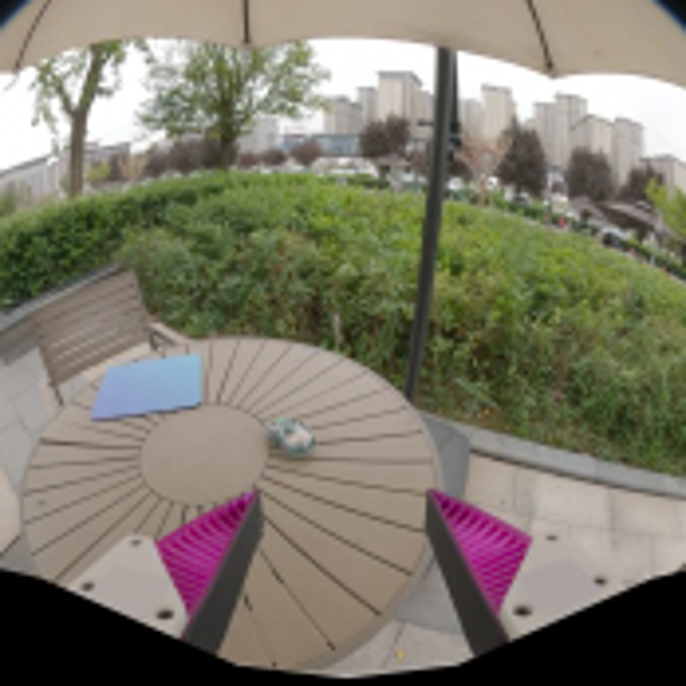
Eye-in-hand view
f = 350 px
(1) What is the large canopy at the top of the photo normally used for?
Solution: Providing shade or shelter
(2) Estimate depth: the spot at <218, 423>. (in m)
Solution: 0.603
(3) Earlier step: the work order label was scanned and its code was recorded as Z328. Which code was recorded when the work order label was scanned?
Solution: Code Z328
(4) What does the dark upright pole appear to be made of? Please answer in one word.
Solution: Metal
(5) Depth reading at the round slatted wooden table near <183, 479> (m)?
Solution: 0.481
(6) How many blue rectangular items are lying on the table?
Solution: There is one blue rectangular item on the table.
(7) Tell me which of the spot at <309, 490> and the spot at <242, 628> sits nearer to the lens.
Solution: spot at <242, 628>
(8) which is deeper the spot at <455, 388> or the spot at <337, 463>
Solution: spot at <455, 388>
